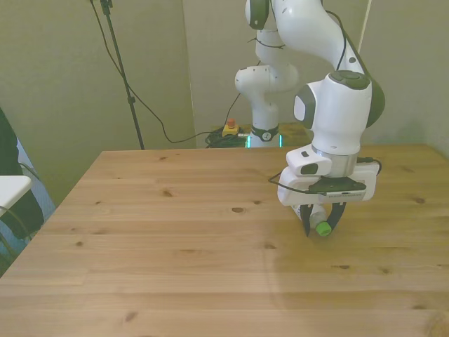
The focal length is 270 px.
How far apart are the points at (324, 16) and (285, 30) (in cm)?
8.5
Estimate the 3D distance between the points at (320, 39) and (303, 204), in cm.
37.1
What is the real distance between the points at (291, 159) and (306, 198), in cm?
9.1
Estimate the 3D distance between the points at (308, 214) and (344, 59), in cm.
34.7
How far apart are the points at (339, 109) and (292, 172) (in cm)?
14.2
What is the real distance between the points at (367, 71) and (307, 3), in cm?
19.9
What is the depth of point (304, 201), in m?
0.556
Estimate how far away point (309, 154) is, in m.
0.518
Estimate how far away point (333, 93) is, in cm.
44.9
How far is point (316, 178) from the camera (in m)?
0.519
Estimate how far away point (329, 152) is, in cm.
49.2
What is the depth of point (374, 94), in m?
0.532
